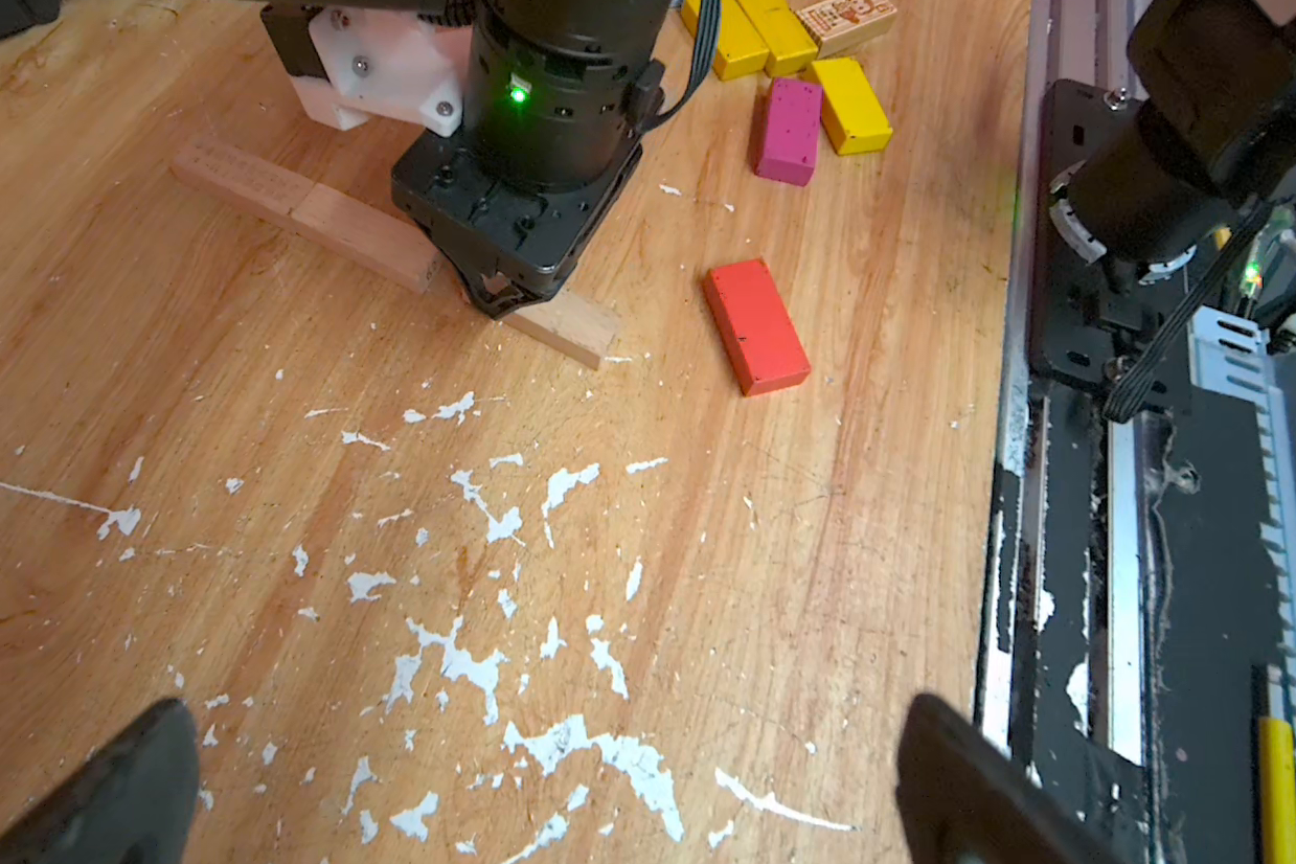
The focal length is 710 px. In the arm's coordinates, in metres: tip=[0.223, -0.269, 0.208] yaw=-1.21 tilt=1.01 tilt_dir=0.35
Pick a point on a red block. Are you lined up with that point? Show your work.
Red block: at (755, 325)
Where the gripper would land if it went straight down: (537, 762)
Offset right in the picture: about 0.102 m
Offset up in the picture: about 0.169 m
Picture right, in the arm's axes = (cos(yaw), sin(yaw)) = (cos(-1.21), sin(-1.21)) = (0.353, -0.936)
Picture up, in the arm's axes = (-sin(yaw), cos(yaw)) = (0.936, 0.353)
Move = offset right * picture right + offset up * picture up = 0.102 * (0.353, -0.936) + 0.169 * (0.936, 0.353) = (0.194, -0.036) m
New position = tip + move = (0.223, -0.269) + (0.194, -0.036) = (0.417, -0.305) m
Length of the move = sqrt(0.194^2 + (-0.036)^2) = 0.197 m
Lined up (within 0.02 m)? 0.197 >= 0.02, so no
